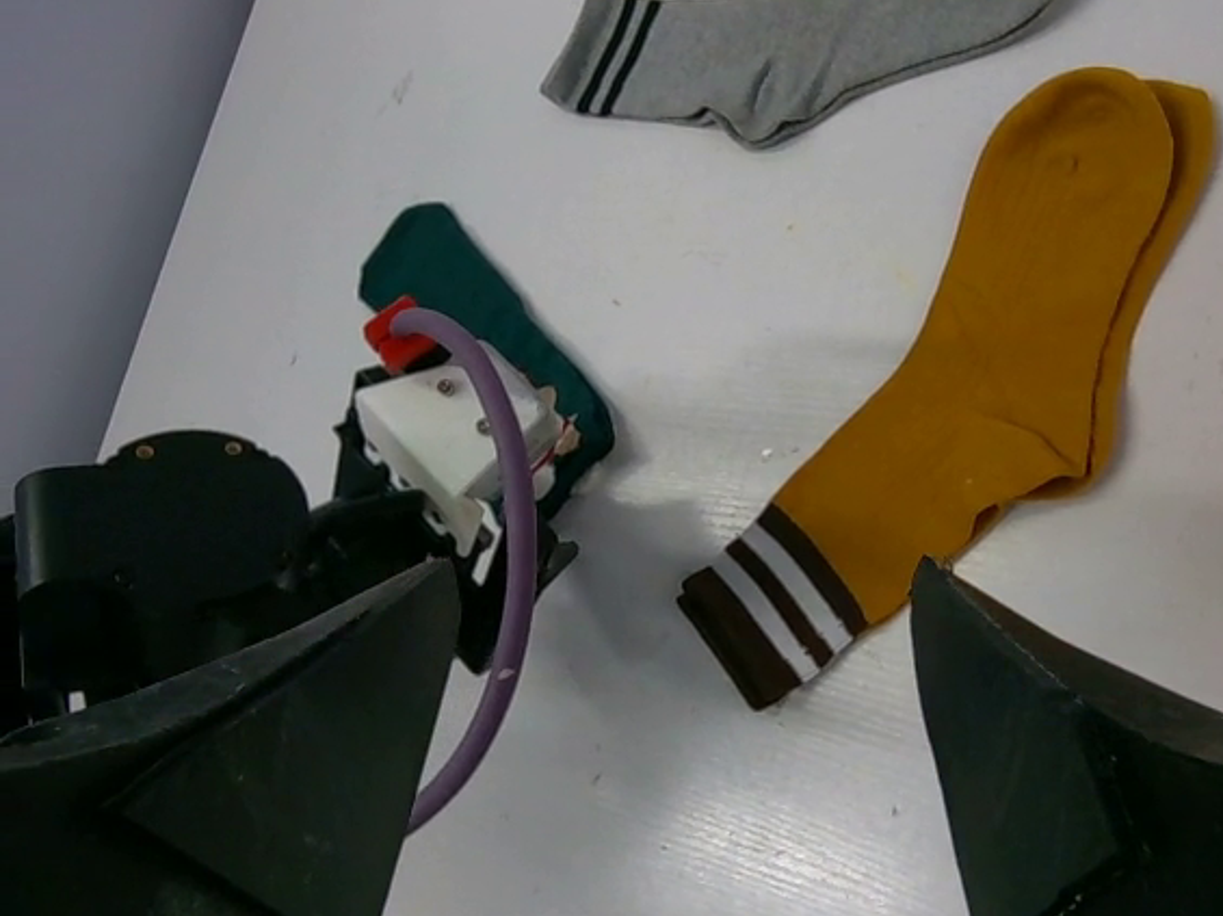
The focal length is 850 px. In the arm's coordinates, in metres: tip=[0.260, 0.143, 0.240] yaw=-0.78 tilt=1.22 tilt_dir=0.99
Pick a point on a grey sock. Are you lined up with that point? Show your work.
Grey sock: at (823, 50)
Spot straight below the gripper: (976, 670)
Gap right in the image ≈ -0.048 m
Gap up in the image ≈ 0.317 m
Image right, in the arm's axes = (cos(yaw), sin(yaw)) = (cos(-0.78), sin(-0.78)) = (0.711, -0.703)
Image up, in the arm's axes = (-sin(yaw), cos(yaw)) = (0.703, 0.711)
Move = gap right · image right + gap up · image up = -0.048 · (0.711, -0.703) + 0.317 · (0.703, 0.711) = (0.189, 0.259) m
Goal = tip + move = (0.260, 0.143) + (0.189, 0.259) = (0.449, 0.402) m
Length of the move = √(0.189² + 0.259²) = 0.321 m
Lined up (within 0.02 m)? 0.321 ≥ 0.02, so no
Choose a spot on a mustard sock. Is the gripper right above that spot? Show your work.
Mustard sock: at (1018, 375)
Spot straight below the gripper: (976, 670)
Gap right in the image ≈ 0.030 m
Gap up in the image ≈ 0.119 m
Image right, in the arm's axes = (cos(yaw), sin(yaw)) = (cos(-0.78), sin(-0.78)) = (0.711, -0.703)
Image up, in the arm's axes = (-sin(yaw), cos(yaw)) = (0.703, 0.711)
Move = gap right · image right + gap up · image up = 0.030 · (0.711, -0.703) + 0.119 · (0.703, 0.711) = (0.105, 0.064) m
Goal = tip + move = (0.260, 0.143) + (0.105, 0.064) = (0.365, 0.207) m
Length of the move = √(0.105² + 0.064²) = 0.123 m
Lined up (within 0.02 m)? 0.123 ≥ 0.02, so no
